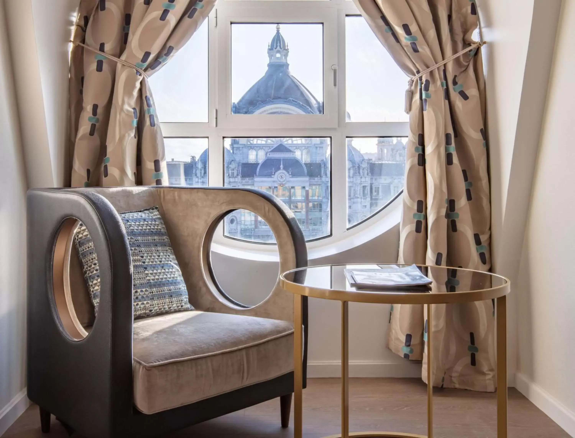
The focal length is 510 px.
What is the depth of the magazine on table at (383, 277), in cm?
121.8
